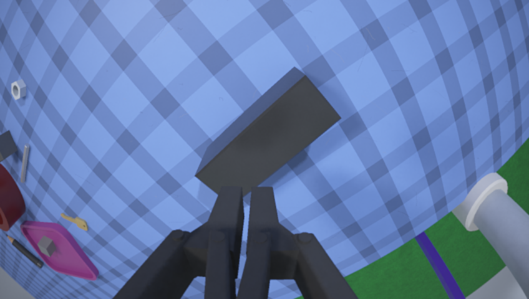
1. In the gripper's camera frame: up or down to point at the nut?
up
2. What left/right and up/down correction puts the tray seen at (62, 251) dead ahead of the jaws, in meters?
0.328 left, 0.201 down
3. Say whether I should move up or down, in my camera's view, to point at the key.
down
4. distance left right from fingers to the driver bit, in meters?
0.297 left
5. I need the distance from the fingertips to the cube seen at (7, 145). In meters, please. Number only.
0.322
